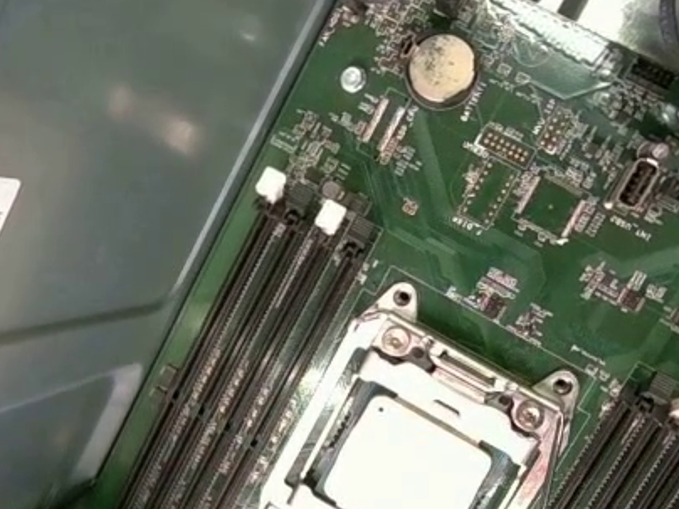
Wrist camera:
Sliding the cpu cover at (469, 360) straight sideways out of the frame, which way is the longer trip, left or right?
Left.
If I push the cpu cover at (469, 360) from its right side, will it move toward the centre or away from the centre of the photo?
Toward the centre.
